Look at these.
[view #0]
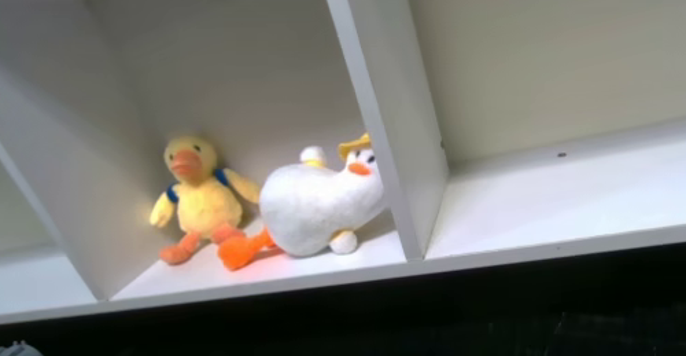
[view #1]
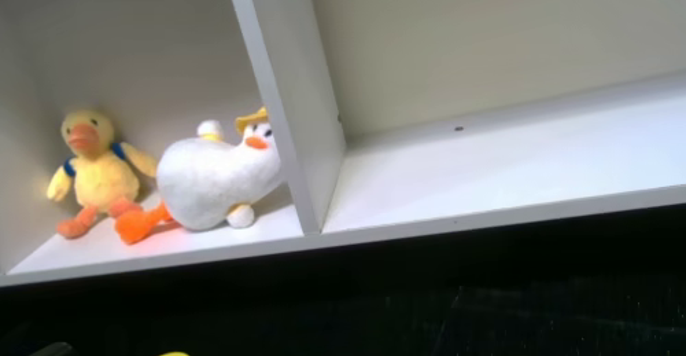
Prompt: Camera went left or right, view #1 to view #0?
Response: left

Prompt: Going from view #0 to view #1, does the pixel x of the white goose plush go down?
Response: yes

